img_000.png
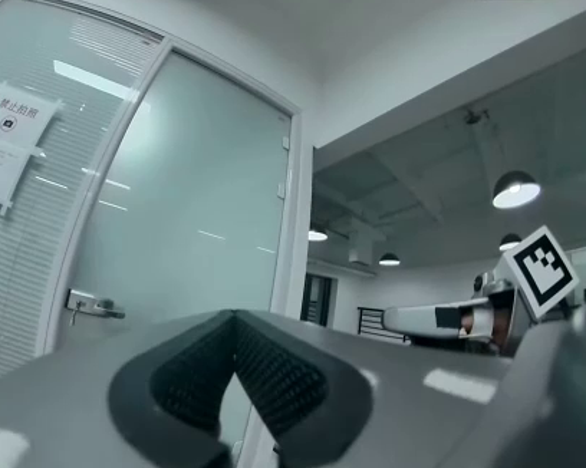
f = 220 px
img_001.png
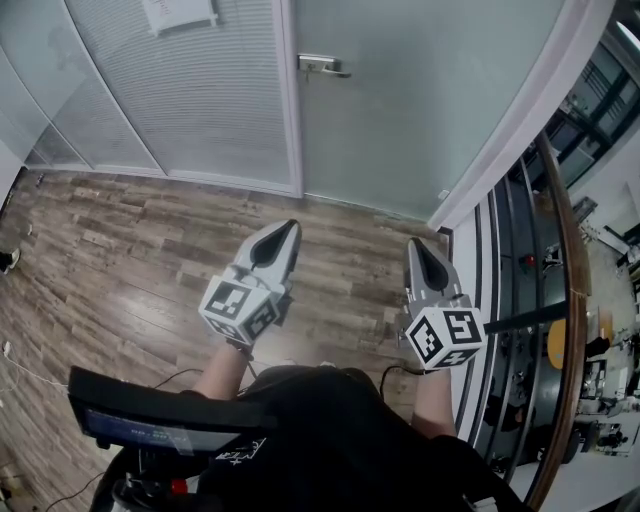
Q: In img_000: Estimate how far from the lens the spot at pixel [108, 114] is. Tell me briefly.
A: 54.6cm.
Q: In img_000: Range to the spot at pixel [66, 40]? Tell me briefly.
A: Estimated at 37.2cm.
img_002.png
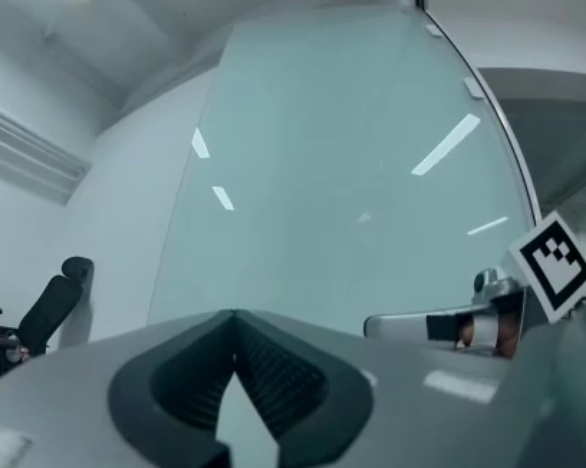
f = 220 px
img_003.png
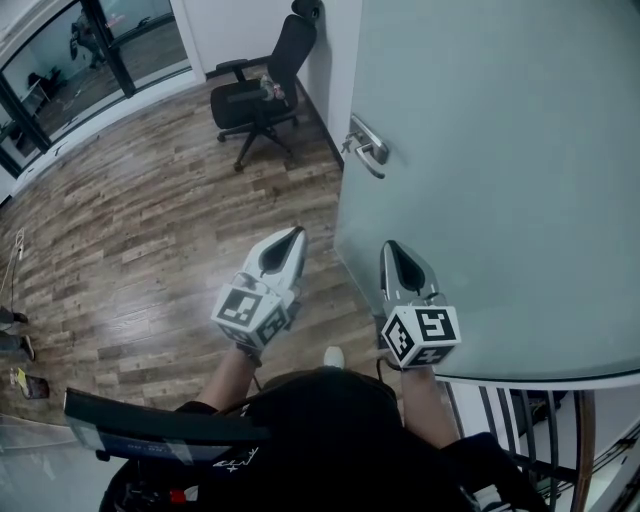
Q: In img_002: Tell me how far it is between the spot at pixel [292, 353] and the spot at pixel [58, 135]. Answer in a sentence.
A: My estimate is 290.4cm.
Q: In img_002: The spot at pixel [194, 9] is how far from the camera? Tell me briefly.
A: Estimated at 118.3cm.
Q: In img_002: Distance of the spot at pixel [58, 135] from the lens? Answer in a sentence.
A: The camera is 127.6cm from the spot at pixel [58, 135].
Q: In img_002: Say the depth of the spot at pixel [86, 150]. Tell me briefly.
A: Maybe 162.2cm.
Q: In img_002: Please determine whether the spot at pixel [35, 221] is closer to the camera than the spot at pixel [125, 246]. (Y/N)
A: N
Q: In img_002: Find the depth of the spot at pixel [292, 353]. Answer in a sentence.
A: I'd say 7.4cm.
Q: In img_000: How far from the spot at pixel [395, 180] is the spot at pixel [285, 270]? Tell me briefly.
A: Approximately 330.7cm.
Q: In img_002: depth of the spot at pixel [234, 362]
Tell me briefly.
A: 10.2cm or so.
